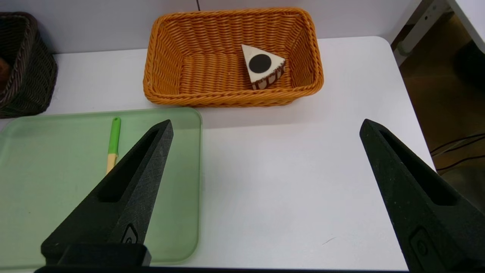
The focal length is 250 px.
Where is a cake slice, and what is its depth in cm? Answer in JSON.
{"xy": [265, 63], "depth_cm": 44.0}
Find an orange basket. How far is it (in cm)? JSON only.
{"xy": [196, 72], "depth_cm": 50.6}
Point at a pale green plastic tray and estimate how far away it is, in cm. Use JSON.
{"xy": [53, 145], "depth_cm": 45.7}
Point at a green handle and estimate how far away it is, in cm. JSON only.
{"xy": [116, 120], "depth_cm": 46.3}
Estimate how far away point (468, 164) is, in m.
1.280
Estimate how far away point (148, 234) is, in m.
0.390
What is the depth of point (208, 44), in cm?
51.2
